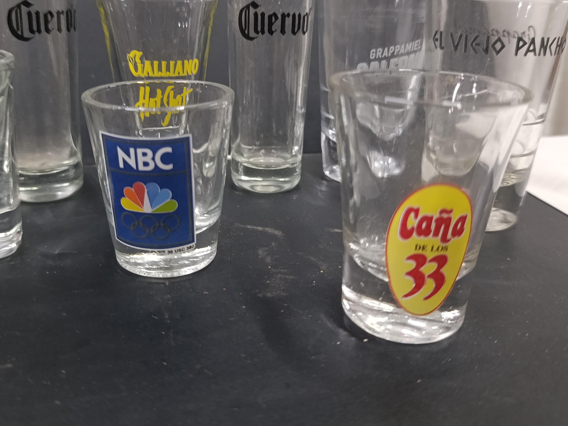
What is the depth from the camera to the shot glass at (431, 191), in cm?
15.4
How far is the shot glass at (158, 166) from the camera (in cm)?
18.9
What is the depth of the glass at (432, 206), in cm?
15.4
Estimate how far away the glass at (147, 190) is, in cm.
18.9
